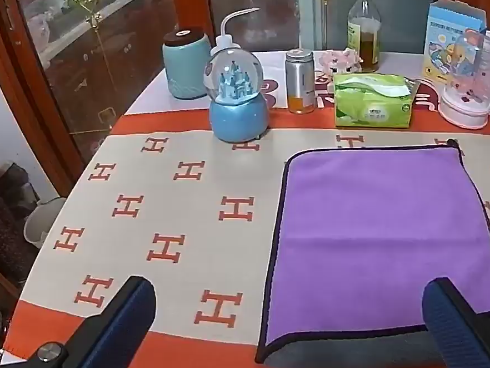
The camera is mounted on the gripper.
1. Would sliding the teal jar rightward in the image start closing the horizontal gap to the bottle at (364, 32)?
Yes
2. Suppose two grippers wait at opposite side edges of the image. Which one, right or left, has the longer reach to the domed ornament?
Left
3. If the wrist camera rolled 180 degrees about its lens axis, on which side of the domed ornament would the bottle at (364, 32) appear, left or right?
Right
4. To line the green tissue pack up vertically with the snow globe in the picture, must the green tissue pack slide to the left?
Yes
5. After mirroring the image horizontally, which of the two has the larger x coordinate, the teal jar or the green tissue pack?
The teal jar
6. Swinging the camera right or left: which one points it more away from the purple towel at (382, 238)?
Left
